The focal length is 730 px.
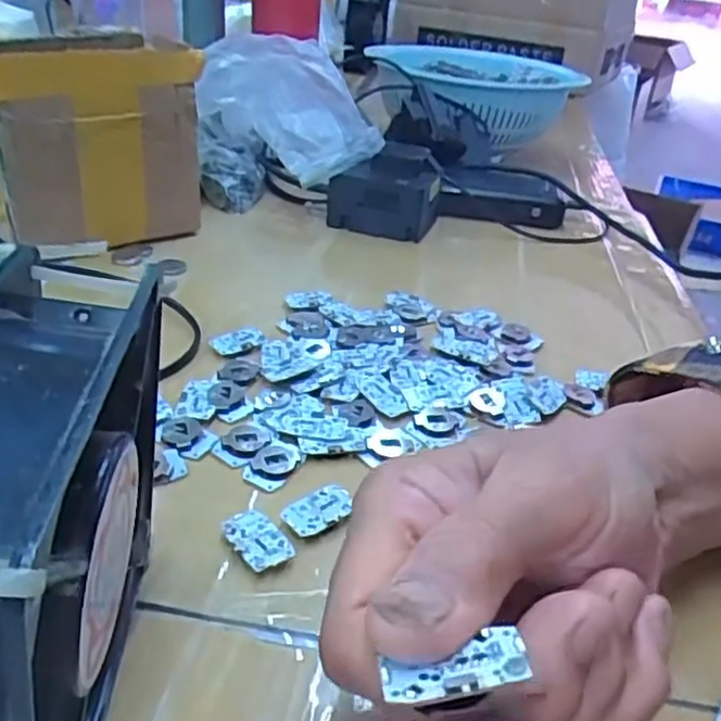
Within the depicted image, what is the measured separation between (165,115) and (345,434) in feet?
0.798

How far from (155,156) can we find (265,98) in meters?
0.124

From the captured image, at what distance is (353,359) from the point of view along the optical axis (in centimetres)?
38.0

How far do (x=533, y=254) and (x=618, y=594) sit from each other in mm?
442

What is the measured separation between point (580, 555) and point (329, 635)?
66 mm

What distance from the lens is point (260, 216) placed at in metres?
0.573

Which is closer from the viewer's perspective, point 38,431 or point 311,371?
point 38,431

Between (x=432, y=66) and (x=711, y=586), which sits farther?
(x=432, y=66)

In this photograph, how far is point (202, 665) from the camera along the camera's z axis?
23.0 cm

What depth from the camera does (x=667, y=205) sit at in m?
1.794

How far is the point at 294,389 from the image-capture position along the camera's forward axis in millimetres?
355

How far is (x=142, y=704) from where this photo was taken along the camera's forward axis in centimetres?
21.7

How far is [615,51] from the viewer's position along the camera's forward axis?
1.275 meters

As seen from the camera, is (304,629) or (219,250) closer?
(304,629)

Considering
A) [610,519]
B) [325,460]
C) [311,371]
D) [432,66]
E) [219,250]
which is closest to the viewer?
[610,519]

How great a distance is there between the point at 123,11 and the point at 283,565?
781mm

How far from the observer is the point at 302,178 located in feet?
1.798

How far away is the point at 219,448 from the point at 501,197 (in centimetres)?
38.0

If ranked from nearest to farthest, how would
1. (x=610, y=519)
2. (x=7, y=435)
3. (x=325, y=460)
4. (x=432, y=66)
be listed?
1. (x=7, y=435)
2. (x=610, y=519)
3. (x=325, y=460)
4. (x=432, y=66)

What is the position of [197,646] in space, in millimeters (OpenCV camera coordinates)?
(-53, 93, 236)

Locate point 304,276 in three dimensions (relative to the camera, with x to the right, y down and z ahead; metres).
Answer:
(-0.041, -0.061, 0.532)

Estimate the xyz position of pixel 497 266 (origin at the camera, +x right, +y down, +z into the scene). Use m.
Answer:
(0.110, -0.075, 0.586)

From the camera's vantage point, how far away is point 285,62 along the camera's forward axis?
0.539 m
